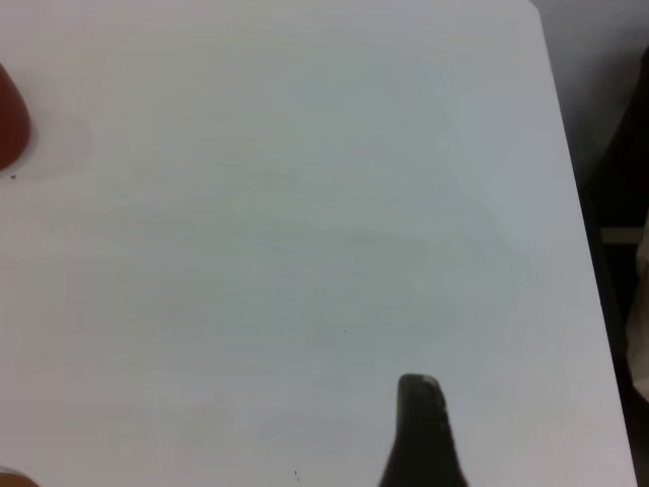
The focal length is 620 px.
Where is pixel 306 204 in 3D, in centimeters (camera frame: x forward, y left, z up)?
(52.5, 1.0, 3.8)

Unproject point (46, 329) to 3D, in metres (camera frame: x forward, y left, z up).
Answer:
(0.449, 0.197, -0.058)

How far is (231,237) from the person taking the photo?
50.2 centimetres

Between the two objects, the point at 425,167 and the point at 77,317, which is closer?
the point at 77,317

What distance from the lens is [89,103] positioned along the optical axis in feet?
1.832

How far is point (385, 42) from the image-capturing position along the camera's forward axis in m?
0.635

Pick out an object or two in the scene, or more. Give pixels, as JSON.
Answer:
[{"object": "red cup", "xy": [9, 117]}]

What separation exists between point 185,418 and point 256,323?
85mm

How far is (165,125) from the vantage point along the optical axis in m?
0.554

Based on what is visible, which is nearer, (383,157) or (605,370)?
(605,370)

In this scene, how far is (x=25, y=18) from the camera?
60.4cm

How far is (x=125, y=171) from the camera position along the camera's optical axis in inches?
20.65

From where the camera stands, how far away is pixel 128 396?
1.412 feet

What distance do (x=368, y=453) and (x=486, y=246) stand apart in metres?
0.202

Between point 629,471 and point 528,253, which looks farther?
point 528,253

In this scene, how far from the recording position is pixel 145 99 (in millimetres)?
567

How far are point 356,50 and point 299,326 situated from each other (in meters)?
0.307

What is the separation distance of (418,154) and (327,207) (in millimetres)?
105
